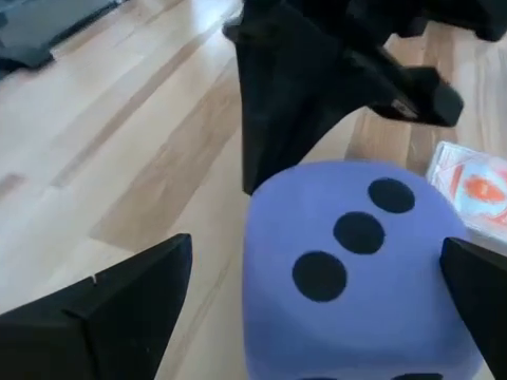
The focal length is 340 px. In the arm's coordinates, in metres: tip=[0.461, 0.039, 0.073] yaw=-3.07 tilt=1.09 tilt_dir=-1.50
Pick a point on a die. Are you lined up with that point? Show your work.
Die: pixel (355, 276)
Spot straight below the gripper: (318, 254)
Error right in the picture ≈ 0.011 m
Error up in the picture ≈ -0.007 m
Picture right, in the arm's axes = (cos(yaw), sin(yaw)) = (cos(-3.07), sin(-3.07)) = (-0.997, -0.072)
Picture up, in the arm's axes = (-sin(yaw), cos(yaw)) = (0.072, -0.997)
Move = error right · picture right + error up · picture up = 0.011 · (-0.997, -0.072) + (-0.007) · (0.072, -0.997) = (-0.011, 0.006) m
New position = tip + move = (0.461, 0.039) + (-0.011, 0.006) = (0.450, 0.045) m
Distance to move = √((-0.011)² + 0.006²) = 0.013 m
Lined up (within 0.02 m)? 0.013 < 0.02, so yes
